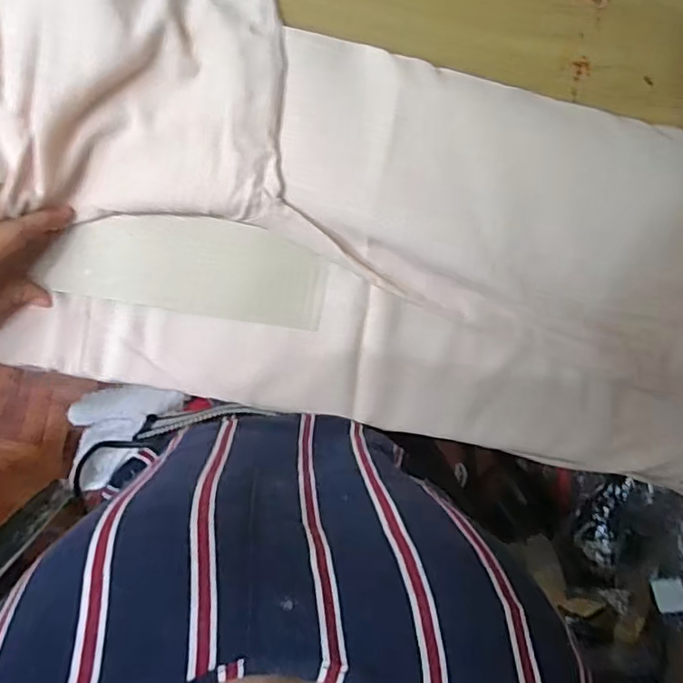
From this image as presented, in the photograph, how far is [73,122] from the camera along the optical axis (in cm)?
34.2

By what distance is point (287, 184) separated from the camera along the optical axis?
0.367m

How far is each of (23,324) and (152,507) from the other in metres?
0.202

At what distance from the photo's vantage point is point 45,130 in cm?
33.2

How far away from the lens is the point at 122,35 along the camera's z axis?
33.3 centimetres

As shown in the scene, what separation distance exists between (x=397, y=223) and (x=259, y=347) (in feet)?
0.424

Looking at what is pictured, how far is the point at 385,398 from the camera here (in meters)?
0.420

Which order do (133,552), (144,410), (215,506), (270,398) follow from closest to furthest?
(133,552), (215,506), (270,398), (144,410)

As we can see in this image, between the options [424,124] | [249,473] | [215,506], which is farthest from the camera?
[424,124]

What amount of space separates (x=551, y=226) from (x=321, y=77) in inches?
7.27

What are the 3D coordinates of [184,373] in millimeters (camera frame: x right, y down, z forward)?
(-107, 19, 400)

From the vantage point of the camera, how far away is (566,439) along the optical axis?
0.436 meters

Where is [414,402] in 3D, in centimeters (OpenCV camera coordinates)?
(5.3, 4.1, 42.2)

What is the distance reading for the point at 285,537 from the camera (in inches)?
9.92

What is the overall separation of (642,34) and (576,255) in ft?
0.583

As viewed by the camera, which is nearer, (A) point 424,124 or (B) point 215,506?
(B) point 215,506

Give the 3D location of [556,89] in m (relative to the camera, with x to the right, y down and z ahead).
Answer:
(0.160, -0.187, 0.394)

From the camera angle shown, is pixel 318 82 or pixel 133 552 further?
pixel 318 82

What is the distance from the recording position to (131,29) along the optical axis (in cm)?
33.3

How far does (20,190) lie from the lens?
0.337 meters

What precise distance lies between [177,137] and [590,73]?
0.990 ft

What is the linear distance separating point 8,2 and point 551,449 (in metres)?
0.483

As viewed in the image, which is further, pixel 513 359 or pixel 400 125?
pixel 513 359
